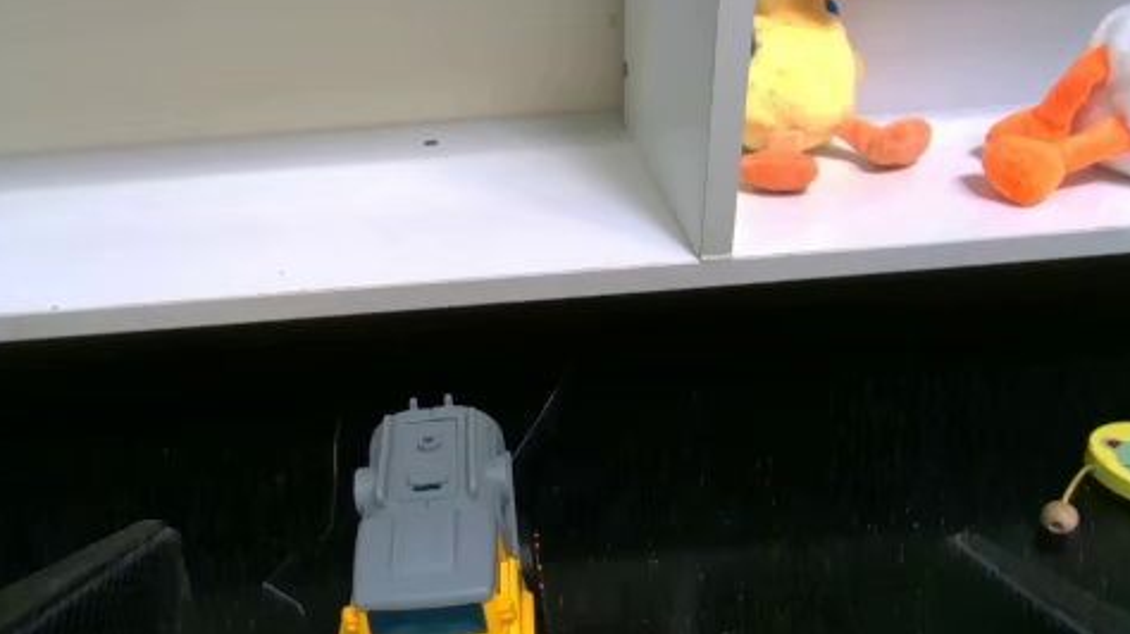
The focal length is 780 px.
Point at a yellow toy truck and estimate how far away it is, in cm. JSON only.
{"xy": [437, 628], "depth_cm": 21.3}
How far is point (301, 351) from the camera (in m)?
0.429
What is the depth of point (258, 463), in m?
0.355
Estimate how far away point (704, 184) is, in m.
0.289
